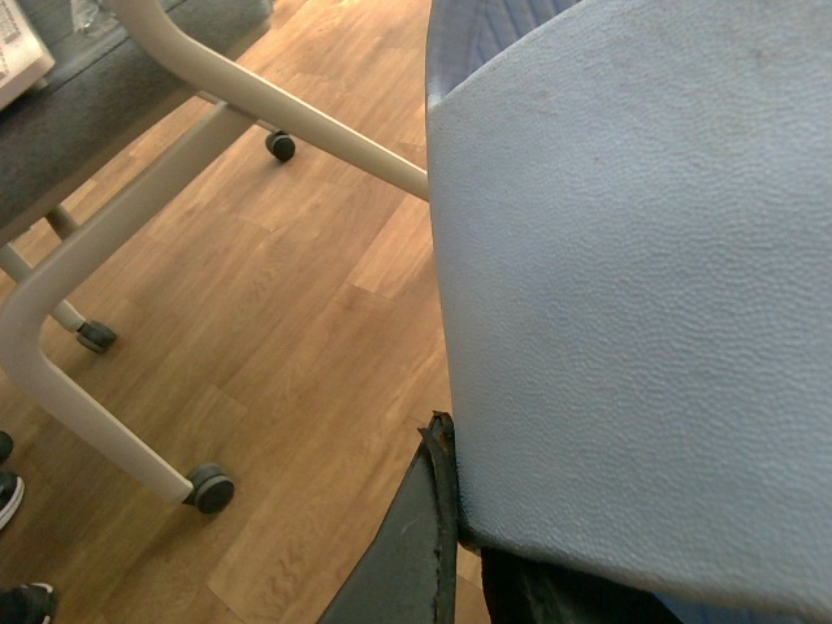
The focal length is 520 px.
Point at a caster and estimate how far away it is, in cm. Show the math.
Location: (212, 494)
Opposite edges: (208, 514), (212, 464)
Size in the image = sqrt((212 - 208)**2 + (514 - 464)**2) = 50 px
Physical size ~ 6.5 cm
Distance from the camera = focal length * physical size / size in the image = 520 * 6.5 / 50 = 67.6 cm
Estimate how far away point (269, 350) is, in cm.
82.4
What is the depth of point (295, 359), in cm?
79.6
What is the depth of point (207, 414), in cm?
79.5
